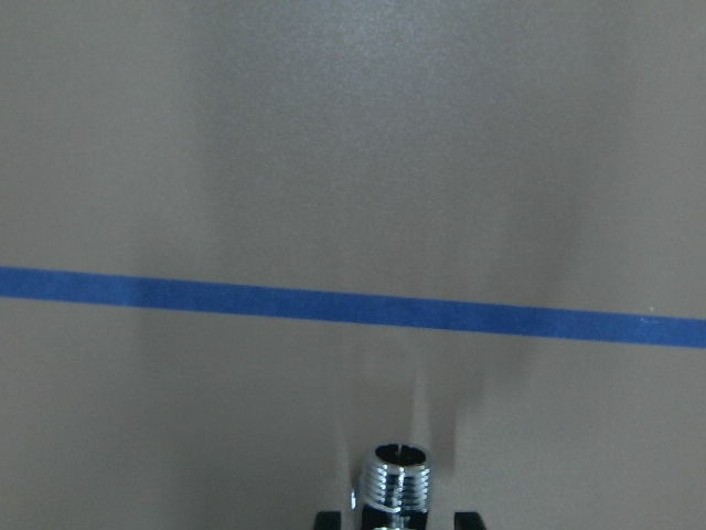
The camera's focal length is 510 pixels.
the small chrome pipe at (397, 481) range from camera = 14.0 centimeters
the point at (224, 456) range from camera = 17.2 centimeters
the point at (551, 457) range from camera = 17.8 centimeters
